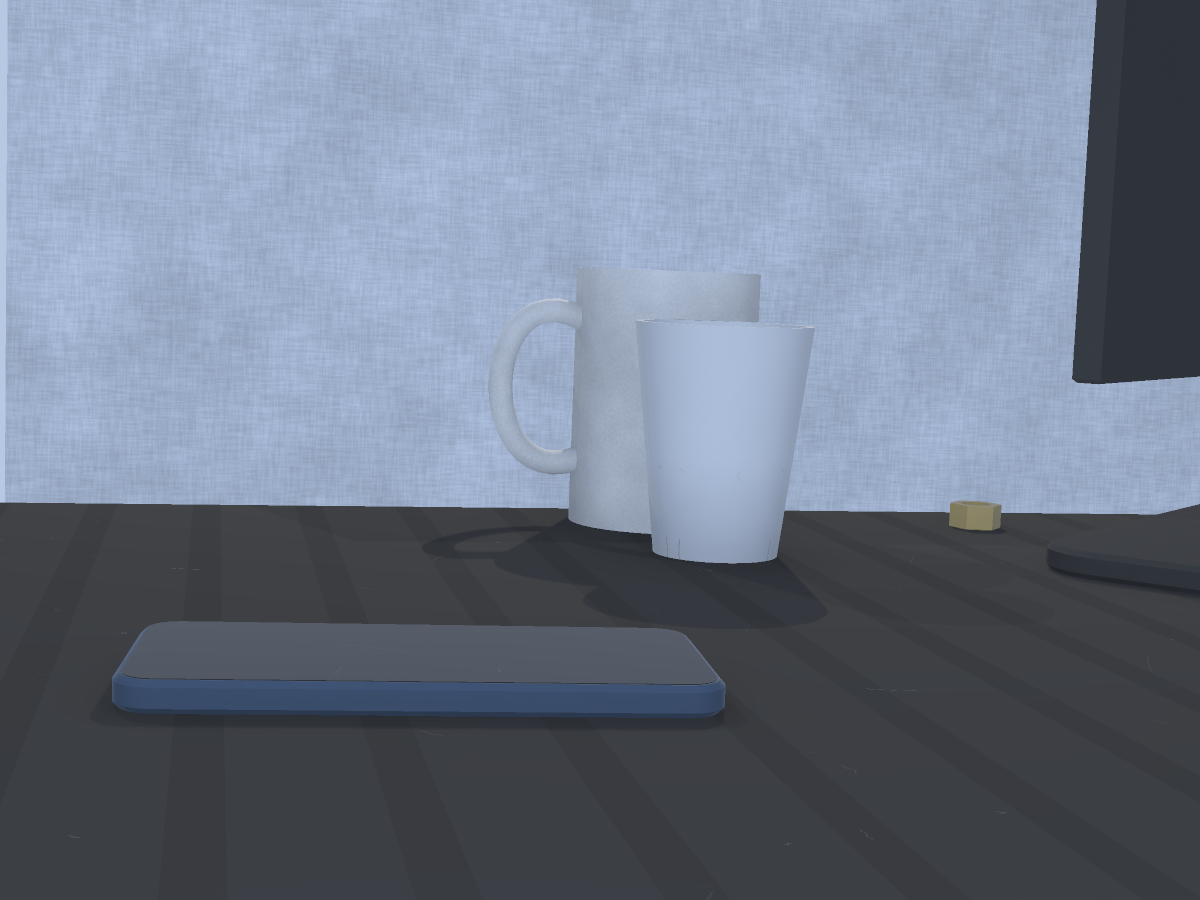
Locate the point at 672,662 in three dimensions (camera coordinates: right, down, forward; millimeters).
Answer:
(18, 53, 456)

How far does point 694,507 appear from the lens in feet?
2.172

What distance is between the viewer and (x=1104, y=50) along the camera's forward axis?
1.561 feet

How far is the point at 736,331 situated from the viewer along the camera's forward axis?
25.44 inches

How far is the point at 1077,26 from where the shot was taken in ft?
3.881

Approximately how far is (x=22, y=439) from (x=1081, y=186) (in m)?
0.690

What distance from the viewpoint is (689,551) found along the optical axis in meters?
0.666

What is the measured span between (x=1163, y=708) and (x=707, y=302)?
30.6 cm

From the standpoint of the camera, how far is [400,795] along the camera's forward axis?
363 millimetres

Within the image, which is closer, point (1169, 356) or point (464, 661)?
point (464, 661)

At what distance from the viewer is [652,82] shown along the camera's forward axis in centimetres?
112.9

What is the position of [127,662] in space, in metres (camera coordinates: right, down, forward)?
(-0.113, 0.051, 0.433)

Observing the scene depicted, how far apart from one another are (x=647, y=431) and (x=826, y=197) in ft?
1.722

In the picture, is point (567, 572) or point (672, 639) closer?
point (672, 639)

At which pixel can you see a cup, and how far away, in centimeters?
[720,433], 65.4 centimeters

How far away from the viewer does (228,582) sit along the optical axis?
23.13 inches

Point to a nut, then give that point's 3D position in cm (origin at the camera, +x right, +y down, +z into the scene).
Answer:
[975,515], at (16.1, 2.8, 77.7)

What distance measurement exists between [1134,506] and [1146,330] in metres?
0.756

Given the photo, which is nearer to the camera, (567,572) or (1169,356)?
(1169,356)
